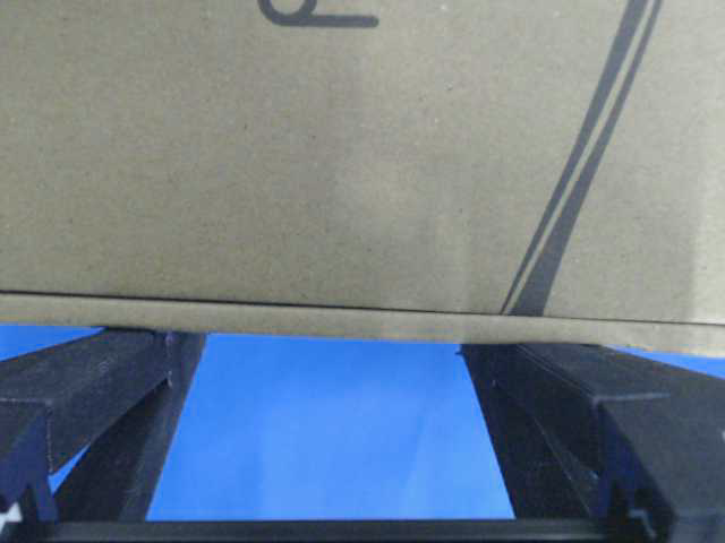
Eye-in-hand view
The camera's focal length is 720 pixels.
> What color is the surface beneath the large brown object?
Blue
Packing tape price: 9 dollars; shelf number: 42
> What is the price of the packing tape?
9 dollars
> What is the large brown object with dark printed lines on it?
It is a cardboard box.
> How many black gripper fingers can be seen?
Two
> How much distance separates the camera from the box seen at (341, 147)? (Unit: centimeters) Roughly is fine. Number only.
13
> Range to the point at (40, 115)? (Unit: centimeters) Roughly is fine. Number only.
12
